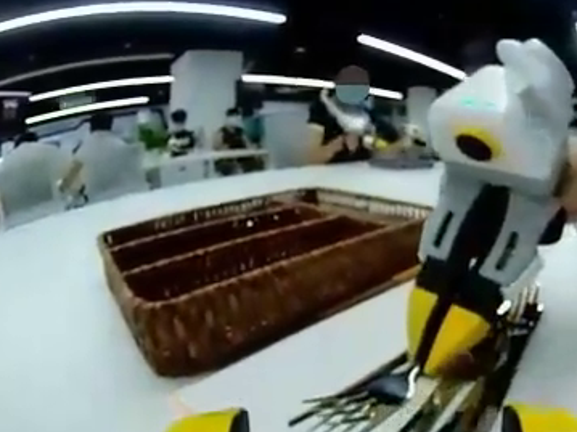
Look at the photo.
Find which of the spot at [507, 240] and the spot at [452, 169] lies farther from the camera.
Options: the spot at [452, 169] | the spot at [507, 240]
the spot at [452, 169]
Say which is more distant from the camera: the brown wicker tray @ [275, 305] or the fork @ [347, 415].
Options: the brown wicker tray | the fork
the brown wicker tray
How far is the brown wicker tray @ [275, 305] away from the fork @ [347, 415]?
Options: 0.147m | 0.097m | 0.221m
0.097m
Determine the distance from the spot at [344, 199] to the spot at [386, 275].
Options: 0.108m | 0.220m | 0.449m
0.220m
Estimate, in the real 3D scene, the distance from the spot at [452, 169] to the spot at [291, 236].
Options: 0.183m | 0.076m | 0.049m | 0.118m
0.183m
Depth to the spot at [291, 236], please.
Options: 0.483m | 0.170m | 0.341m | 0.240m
0.341m
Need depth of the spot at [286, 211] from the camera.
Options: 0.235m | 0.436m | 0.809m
0.436m
